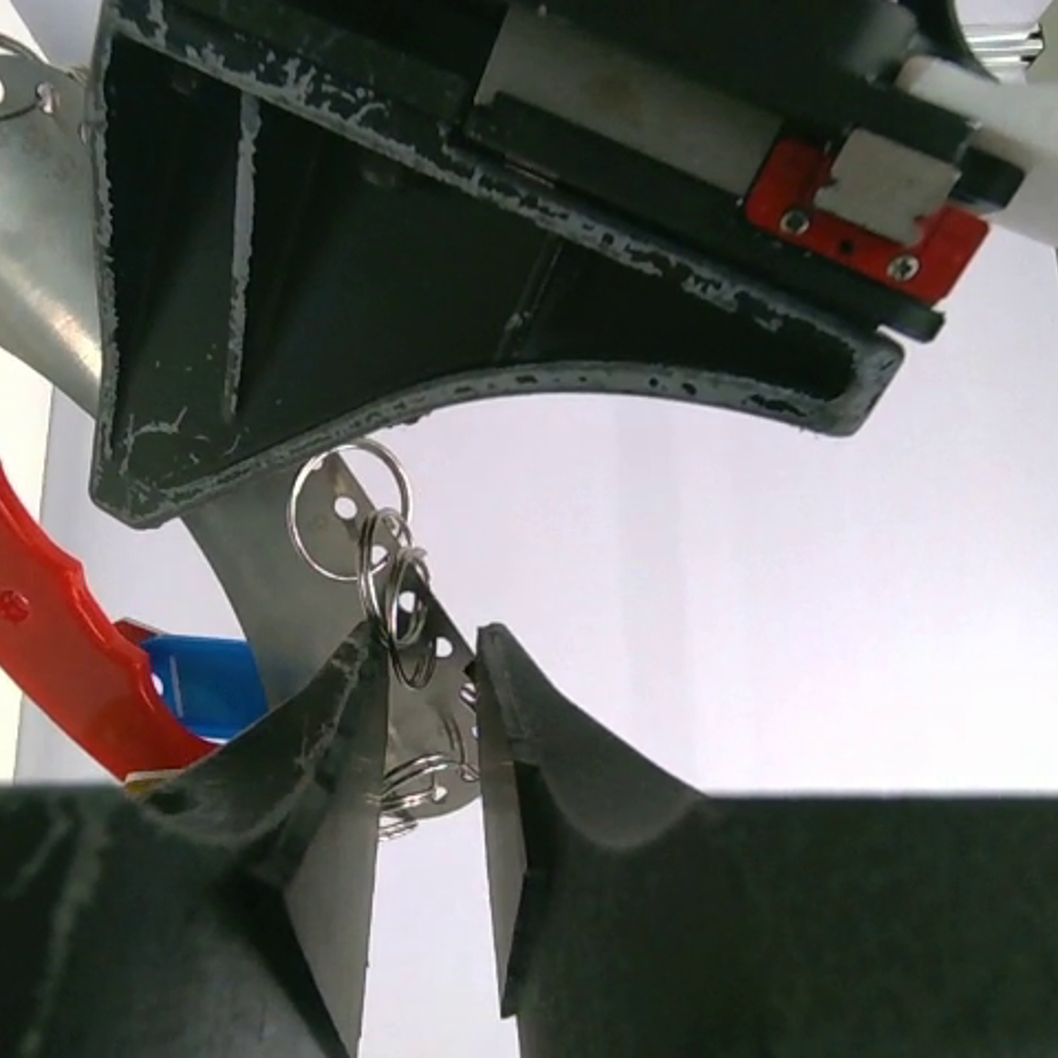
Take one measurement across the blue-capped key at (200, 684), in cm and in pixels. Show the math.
Physical span ≈ 1.9 cm
Edges: (165, 699), (255, 662)
Span in pixels = √((255 - 165)² + (699 - 662)²) = 97 px
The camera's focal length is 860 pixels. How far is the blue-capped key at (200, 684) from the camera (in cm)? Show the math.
Distance = focal length × physical span / span in pixels = 860 × 1.9 / 97 = 16.8 cm
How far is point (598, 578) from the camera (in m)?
0.746
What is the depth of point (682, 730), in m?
0.717
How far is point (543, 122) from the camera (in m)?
0.084
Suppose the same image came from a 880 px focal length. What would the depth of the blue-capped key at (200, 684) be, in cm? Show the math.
Distance = focal length × physical span / span in pixels = 880 × 1.9 / 97 = 17.2 cm
